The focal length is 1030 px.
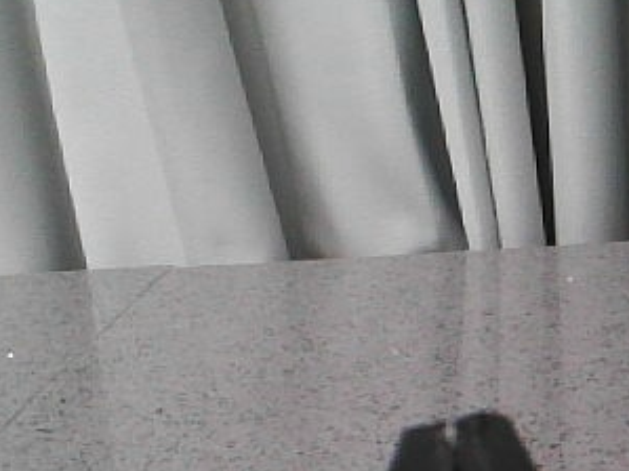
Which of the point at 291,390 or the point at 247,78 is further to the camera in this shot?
the point at 247,78

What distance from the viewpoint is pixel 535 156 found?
0.632 m

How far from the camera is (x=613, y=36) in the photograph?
60.0 cm

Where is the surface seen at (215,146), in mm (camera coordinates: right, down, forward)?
(-60, -55, 651)

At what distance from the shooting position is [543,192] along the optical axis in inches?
25.09

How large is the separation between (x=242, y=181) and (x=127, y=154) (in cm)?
7.2

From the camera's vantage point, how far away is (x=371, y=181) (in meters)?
0.676

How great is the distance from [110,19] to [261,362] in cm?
24.9

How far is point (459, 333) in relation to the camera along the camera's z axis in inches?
19.62

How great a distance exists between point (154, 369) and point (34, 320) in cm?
11.9

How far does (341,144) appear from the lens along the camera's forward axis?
0.670 metres

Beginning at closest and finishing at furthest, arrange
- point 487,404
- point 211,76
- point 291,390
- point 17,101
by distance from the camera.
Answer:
point 487,404
point 291,390
point 211,76
point 17,101

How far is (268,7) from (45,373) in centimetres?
26.6

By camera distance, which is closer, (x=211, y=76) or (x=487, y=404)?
(x=487, y=404)

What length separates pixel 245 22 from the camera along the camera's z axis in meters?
0.656

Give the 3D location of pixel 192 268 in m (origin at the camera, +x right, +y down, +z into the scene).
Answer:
(-0.075, 0.020, 0.665)

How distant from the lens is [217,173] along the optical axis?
2.150ft

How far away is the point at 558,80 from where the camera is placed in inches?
23.90

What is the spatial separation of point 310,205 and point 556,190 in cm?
16.4

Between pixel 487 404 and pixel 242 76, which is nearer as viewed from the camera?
pixel 487 404

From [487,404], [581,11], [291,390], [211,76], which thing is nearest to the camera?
[487,404]

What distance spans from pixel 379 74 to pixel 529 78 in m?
0.095

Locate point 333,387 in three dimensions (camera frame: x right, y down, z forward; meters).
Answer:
(0.009, 0.067, 0.458)
